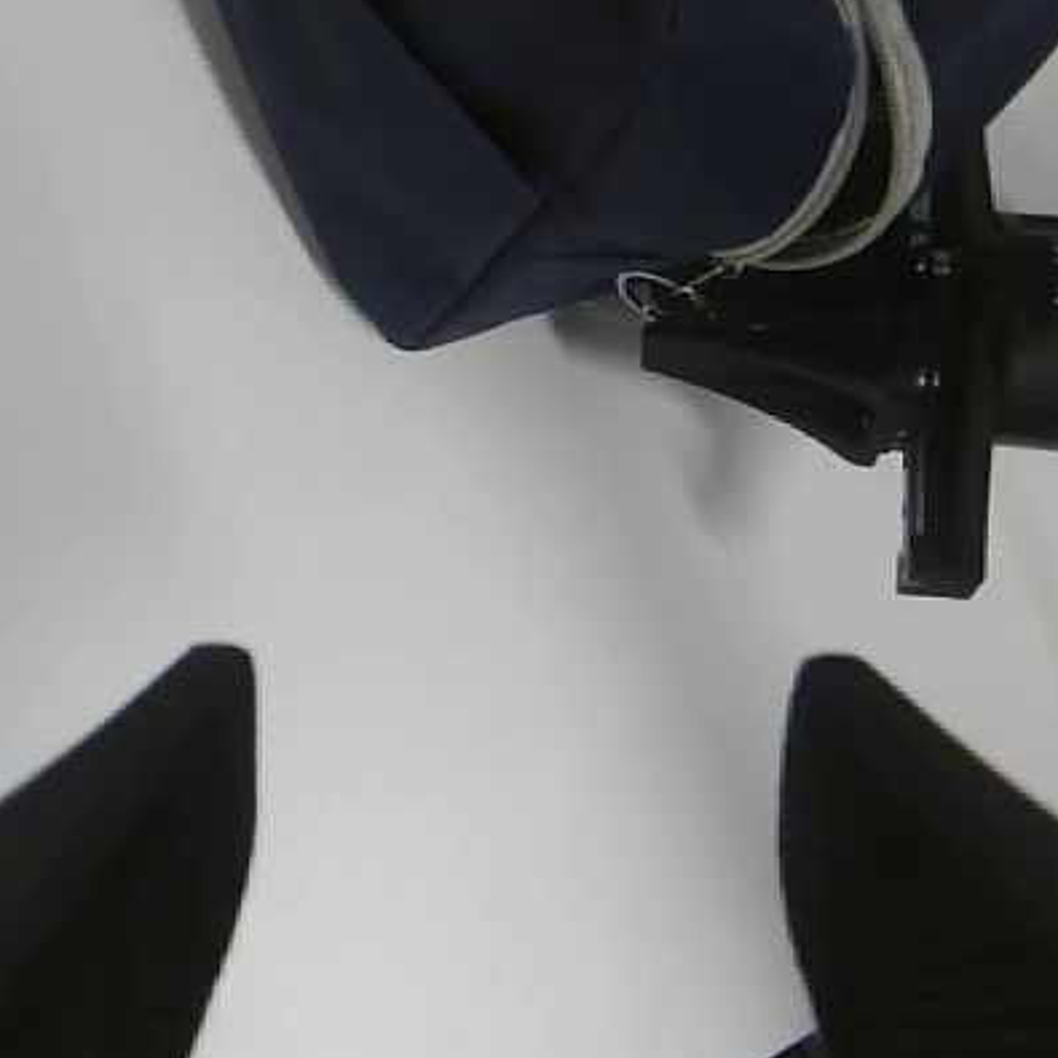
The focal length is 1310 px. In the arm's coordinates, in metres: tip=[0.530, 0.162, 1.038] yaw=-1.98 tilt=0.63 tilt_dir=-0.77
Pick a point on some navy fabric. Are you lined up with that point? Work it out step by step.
Navy fabric: at (579, 84)
Going straight down, the gripper lands at: (285, 752)
Error right in the image ≈ 0.039 m
Error up in the image ≈ 0.132 m
Image right, in the arm's axes = (cos(yaw), sin(yaw)) = (cos(-1.98), sin(-1.98)) = (-0.398, -0.917)
Image up, in the arm's axes = (-sin(yaw), cos(yaw)) = (0.917, -0.398)
Move = error right * image right + error up * image up = 0.039 * (-0.398, -0.917) + 0.132 * (0.917, -0.398) = (0.106, -0.088) m
New position = tip + move = (0.530, 0.162) + (0.106, -0.088) = (0.636, 0.074) m
Length of the move = sqrt(0.106^2 + (-0.088)^2) = 0.138 m
Lined up (within 0.02 m)? 0.138 >= 0.02, so no
